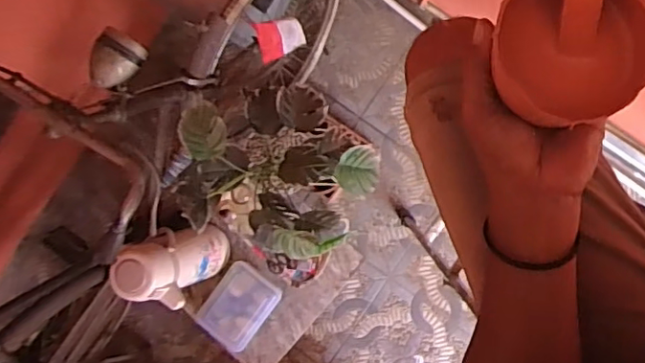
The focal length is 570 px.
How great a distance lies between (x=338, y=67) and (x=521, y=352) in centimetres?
171.9

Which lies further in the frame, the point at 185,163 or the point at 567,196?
the point at 185,163

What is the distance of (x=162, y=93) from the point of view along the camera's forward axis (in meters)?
1.350

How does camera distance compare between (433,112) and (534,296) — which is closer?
(534,296)

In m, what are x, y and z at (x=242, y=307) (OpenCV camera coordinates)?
(-0.231, 0.376, 1.805)

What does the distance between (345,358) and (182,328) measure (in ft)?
1.902

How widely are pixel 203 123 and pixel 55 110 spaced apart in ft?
0.871

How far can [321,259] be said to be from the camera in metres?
1.758

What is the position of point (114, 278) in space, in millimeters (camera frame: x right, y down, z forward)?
(-496, 231, 1510)

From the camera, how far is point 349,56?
80.94 inches

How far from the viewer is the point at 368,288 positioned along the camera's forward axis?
202.4 centimetres

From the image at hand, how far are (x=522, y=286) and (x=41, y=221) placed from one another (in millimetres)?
2290

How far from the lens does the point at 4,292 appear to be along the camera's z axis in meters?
2.284

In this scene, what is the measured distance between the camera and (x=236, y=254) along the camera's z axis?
1842mm

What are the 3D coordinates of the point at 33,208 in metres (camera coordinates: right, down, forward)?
(-1.051, 0.092, 2.324)

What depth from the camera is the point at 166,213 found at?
153.9 cm

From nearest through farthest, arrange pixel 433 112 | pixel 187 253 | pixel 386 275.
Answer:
pixel 433 112 → pixel 187 253 → pixel 386 275

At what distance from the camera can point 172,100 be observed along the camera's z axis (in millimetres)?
1395

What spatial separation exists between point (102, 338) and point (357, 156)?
122.1 centimetres

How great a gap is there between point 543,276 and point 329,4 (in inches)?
65.61

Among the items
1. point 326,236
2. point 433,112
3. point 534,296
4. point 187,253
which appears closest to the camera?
point 534,296

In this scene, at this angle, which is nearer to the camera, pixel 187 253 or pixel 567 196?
pixel 567 196

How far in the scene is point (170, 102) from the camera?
1397 mm
